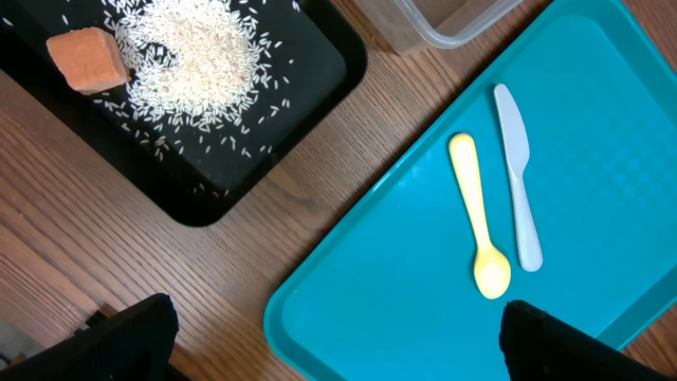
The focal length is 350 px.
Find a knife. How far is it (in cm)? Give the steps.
Pixel: (513, 131)
Edge pixels: (506, 86), (534, 270)
Span in the image = sqrt((534 - 506)^2 + (270 - 86)^2) = 186 px
Real span ≈ 17.1 cm
Depth = focal length * real span / span in the image = 350 * 17.1 / 186 = 32.2 cm
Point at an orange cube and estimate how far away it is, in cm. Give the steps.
Pixel: (83, 49)
Edge pixels: (61, 70), (117, 49)
Span in the image = sqrt((117 - 61)^2 + (70 - 49)^2) = 60 px
Real span ≈ 3.9 cm
Depth = focal length * real span / span in the image = 350 * 3.9 / 60 = 22.8 cm
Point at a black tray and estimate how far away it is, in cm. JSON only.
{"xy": [196, 183], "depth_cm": 28.2}
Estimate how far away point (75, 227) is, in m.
0.28
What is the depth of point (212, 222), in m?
0.27
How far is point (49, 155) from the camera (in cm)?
26.8
